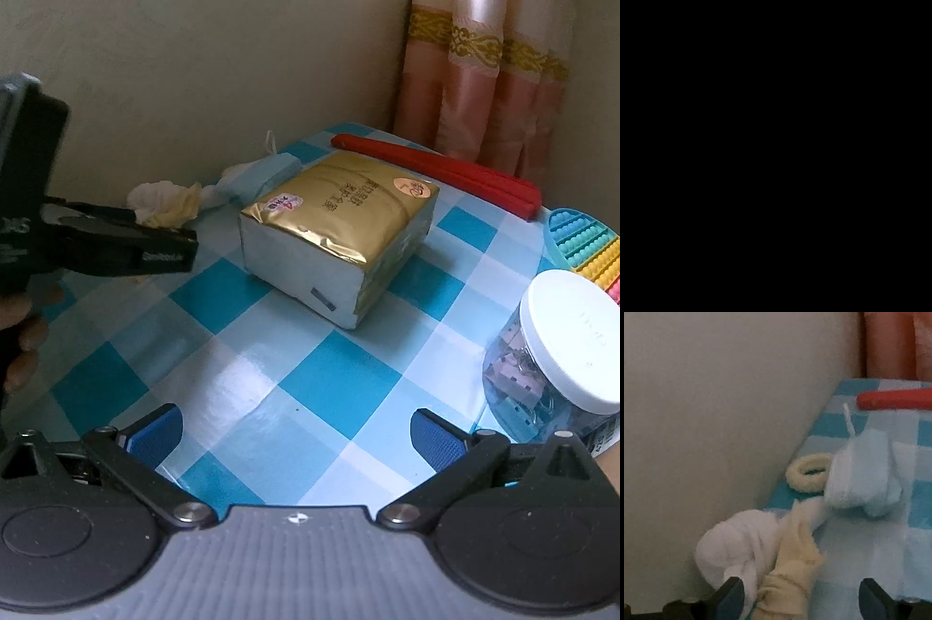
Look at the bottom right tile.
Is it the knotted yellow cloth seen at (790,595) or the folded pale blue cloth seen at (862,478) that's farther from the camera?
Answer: The folded pale blue cloth lies farther out.
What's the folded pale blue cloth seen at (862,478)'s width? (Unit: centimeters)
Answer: About 4.6 cm, judging by the image.
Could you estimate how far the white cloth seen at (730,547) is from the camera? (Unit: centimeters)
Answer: Close to 17.7 cm.
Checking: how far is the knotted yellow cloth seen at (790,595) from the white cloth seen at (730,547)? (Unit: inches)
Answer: I'd say 1.7 in.
